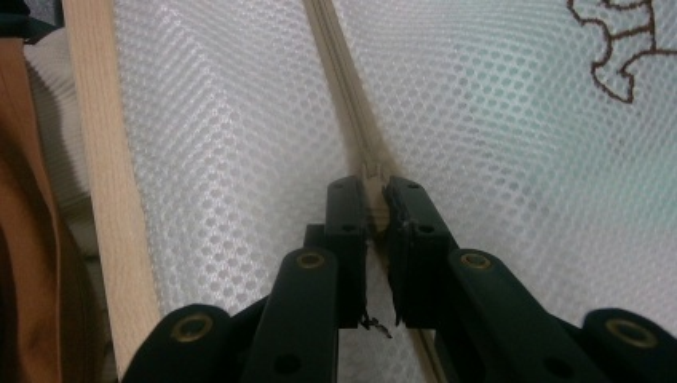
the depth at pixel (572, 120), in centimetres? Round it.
12 cm.
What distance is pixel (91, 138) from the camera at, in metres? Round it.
0.14 m.
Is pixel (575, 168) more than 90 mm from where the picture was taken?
Yep.
